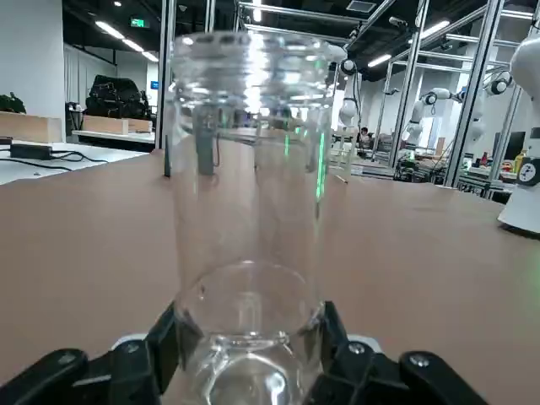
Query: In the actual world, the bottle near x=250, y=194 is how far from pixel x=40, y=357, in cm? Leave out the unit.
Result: 17.1
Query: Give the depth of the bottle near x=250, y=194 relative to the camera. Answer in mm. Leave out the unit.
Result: 114
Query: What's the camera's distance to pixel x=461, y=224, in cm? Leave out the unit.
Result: 65.8
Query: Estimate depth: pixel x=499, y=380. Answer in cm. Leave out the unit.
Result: 21.3
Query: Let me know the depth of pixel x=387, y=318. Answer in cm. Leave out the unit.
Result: 27.4
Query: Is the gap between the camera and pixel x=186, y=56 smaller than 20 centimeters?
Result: Yes
